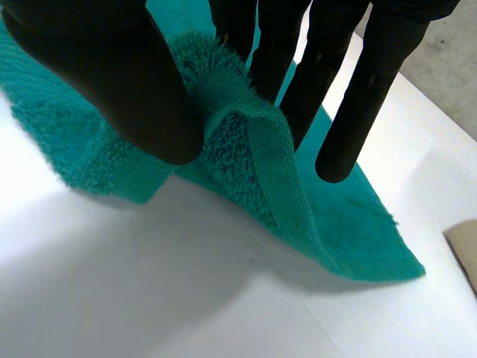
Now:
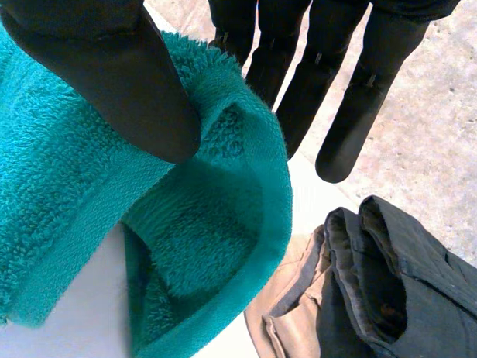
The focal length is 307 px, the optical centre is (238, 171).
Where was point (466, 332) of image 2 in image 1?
out of view
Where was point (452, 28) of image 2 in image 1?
out of view
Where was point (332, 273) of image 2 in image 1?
out of view
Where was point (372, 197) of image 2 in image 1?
out of view
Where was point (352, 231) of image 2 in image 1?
out of view
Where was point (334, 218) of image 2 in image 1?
out of view
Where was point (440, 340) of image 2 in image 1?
out of view
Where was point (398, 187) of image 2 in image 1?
out of view
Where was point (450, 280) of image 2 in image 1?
out of view
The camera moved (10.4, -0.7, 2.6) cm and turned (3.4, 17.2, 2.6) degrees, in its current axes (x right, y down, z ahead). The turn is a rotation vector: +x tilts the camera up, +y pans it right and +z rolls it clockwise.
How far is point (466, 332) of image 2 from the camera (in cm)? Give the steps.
Match in image 1: out of view, so can't triangulate
Estimated depth ≈ 16.6 cm
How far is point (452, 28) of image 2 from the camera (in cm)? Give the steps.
Match in image 1: out of view, so can't triangulate
Estimated depth ≈ 45.6 cm
